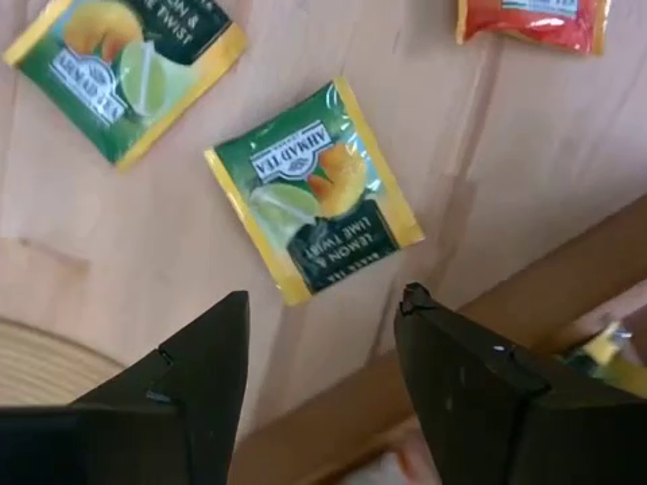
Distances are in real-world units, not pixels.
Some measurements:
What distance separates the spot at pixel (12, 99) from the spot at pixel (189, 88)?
Roughly 7.5 cm.
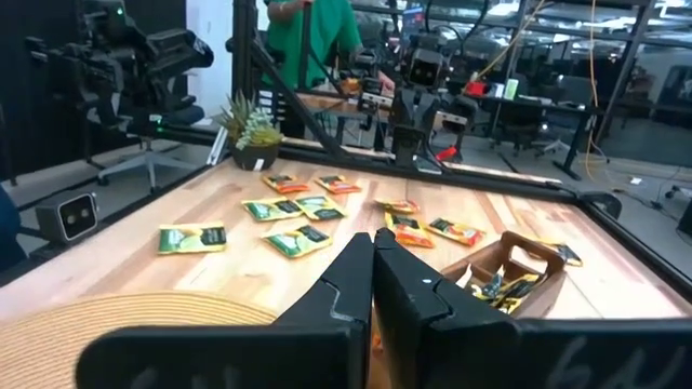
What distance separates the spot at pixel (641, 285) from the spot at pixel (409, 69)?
Roughly 44.4 cm.
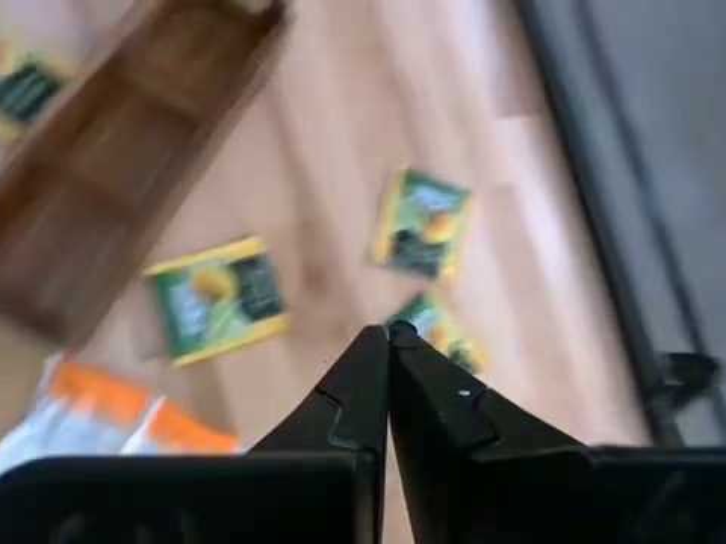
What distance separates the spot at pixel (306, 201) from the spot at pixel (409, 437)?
Roughly 27.8 cm.
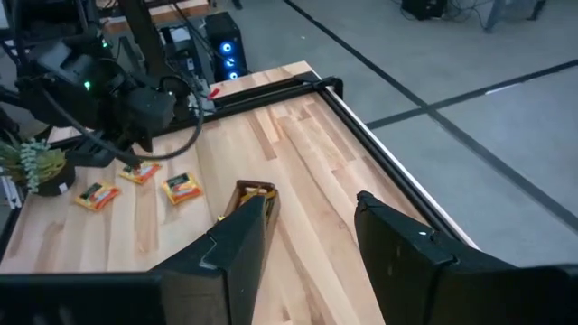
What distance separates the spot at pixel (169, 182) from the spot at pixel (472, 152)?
Roughly 181.7 cm.
